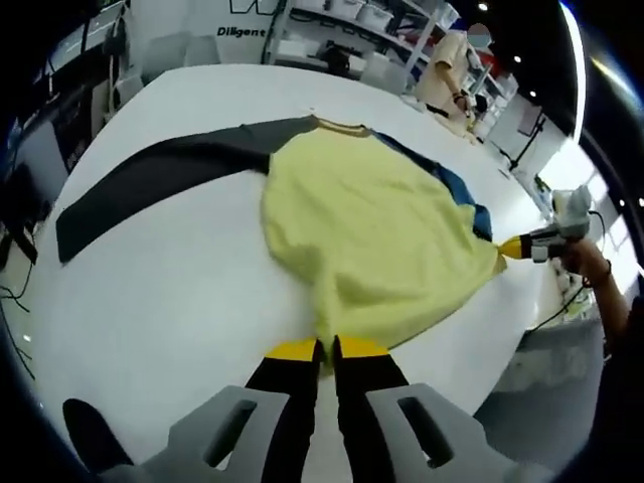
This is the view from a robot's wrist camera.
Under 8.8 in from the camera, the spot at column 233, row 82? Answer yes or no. no
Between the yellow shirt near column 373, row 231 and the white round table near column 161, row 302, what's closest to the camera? white round table
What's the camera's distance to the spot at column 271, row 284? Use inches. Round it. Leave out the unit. 6
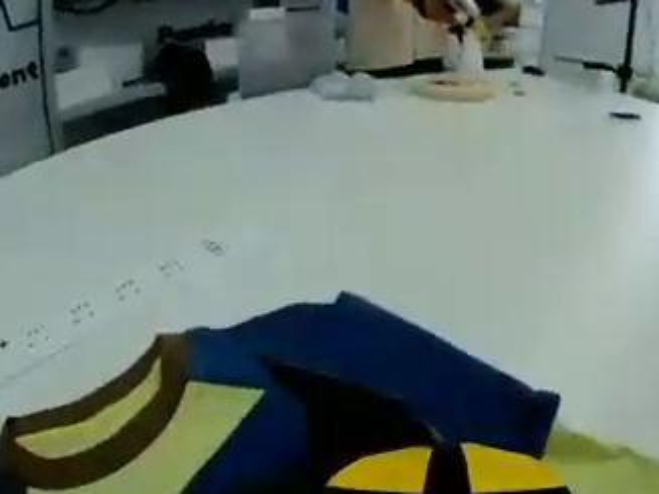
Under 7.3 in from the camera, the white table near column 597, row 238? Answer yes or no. no
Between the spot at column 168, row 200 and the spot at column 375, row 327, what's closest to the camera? spot at column 375, row 327
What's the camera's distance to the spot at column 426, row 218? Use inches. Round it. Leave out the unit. 15
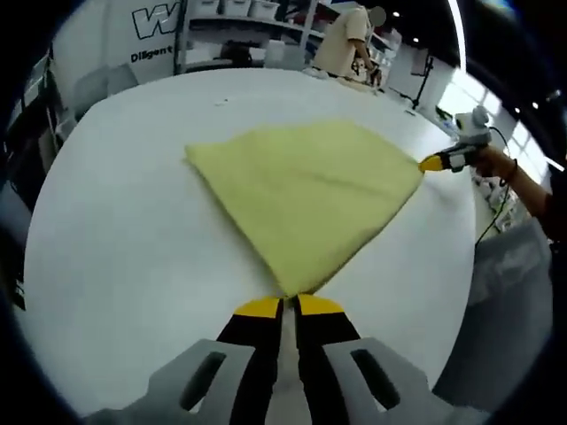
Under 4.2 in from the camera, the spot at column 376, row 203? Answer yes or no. no
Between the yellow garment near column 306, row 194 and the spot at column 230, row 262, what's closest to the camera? spot at column 230, row 262
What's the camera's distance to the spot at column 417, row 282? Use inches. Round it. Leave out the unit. 6
